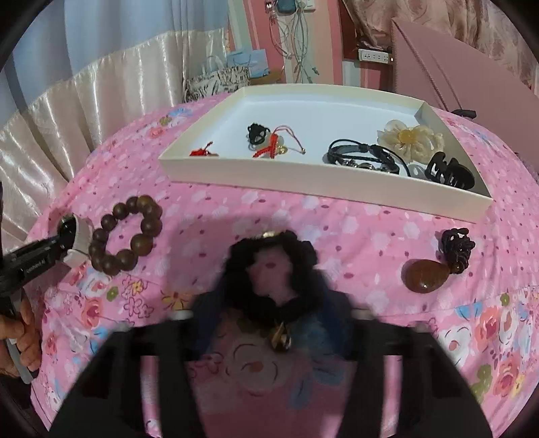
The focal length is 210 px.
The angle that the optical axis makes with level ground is 48°.
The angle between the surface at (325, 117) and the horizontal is 3°.
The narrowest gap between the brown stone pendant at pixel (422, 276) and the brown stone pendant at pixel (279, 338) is 8 cm.
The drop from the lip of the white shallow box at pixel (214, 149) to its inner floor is 3 cm.
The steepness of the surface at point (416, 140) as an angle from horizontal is 25°.
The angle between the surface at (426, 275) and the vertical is 87°.
